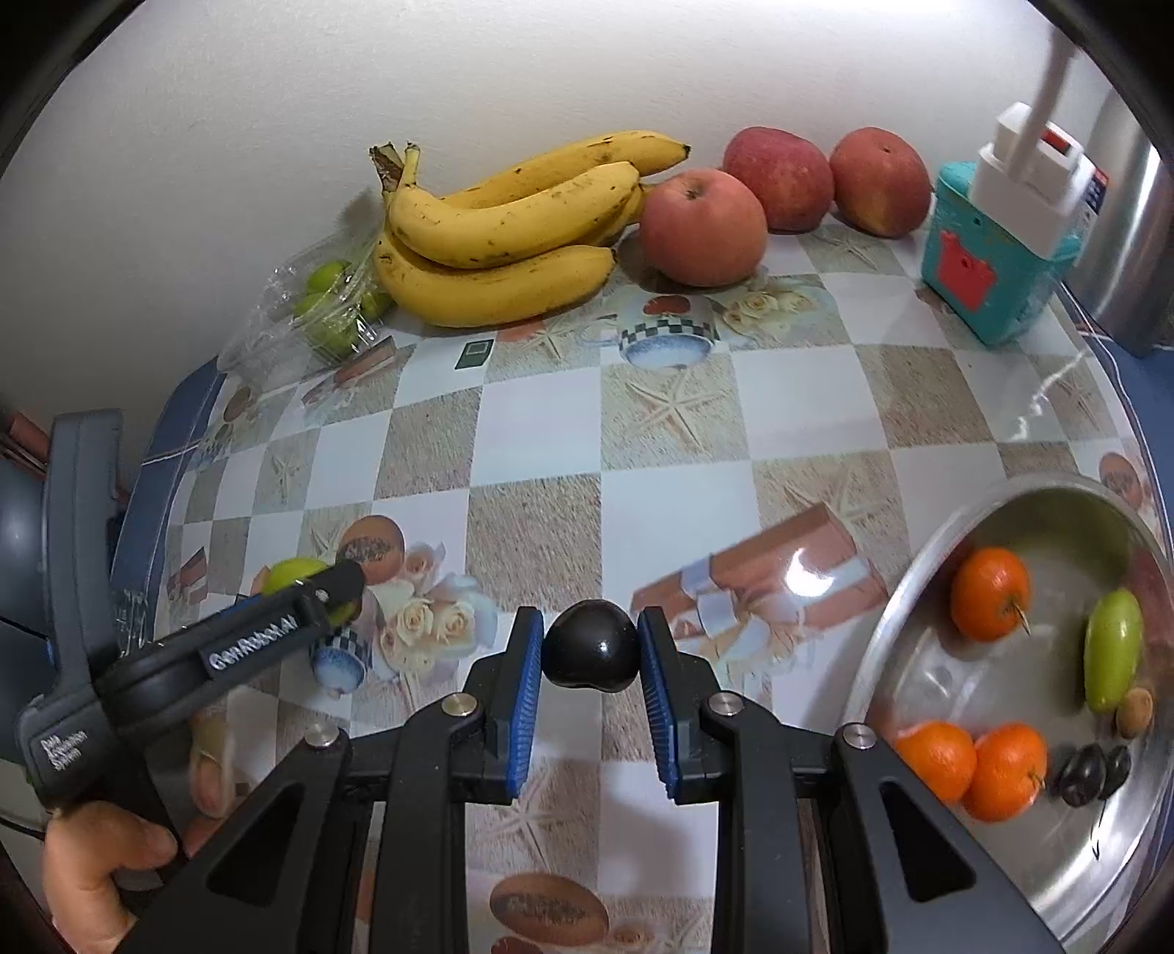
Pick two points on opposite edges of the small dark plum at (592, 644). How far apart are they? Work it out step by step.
True size ~ 2.4 cm
Opposite edges: (587, 688), (598, 599)
Size in pixels = sqrt((598 - 587)**2 + (688 - 599)**2) = 90 px
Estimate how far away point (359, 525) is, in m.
0.233
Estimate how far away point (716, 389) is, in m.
0.201
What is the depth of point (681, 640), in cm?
16.6
